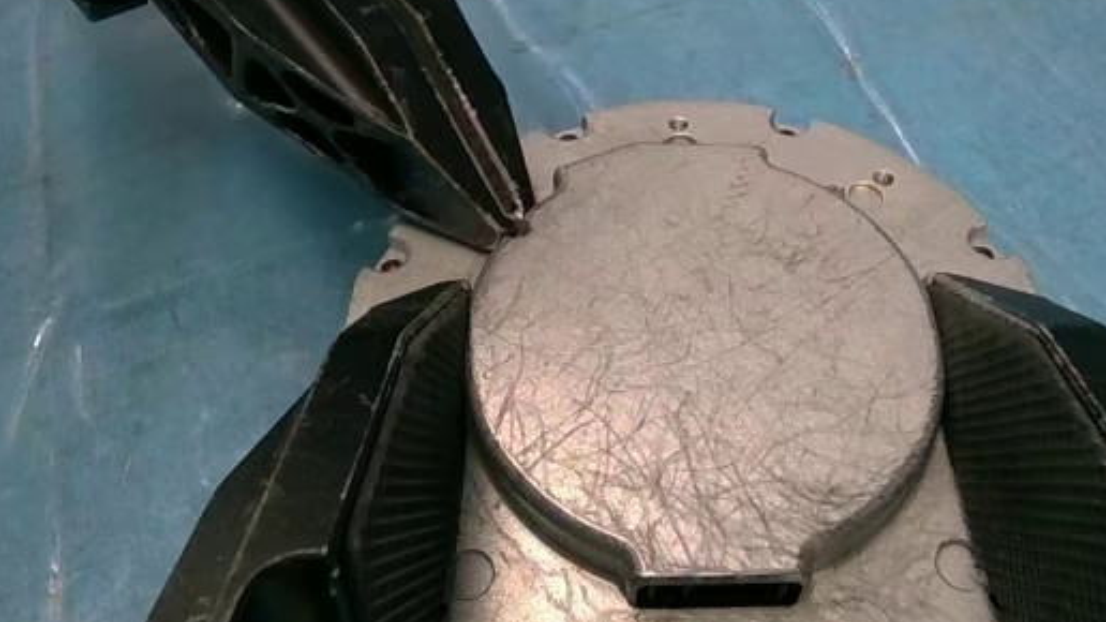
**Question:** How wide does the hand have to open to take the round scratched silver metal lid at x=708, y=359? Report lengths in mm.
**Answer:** 51 millimetres.

